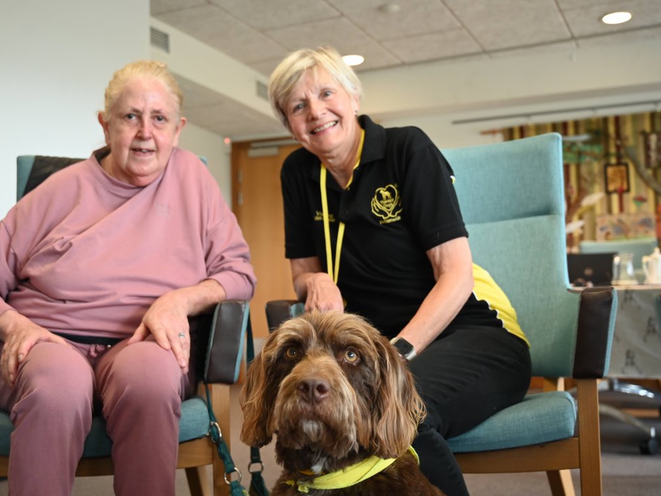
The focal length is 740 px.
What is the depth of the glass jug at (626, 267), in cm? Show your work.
Edge pixels: (624, 252), (624, 285)
True size ~ 20.2 cm
Size in pixels = 285 - 252 = 33 px
Depth = focal length * true size / size in pixels = 740 * 20.2 / 33 = 453.0 cm
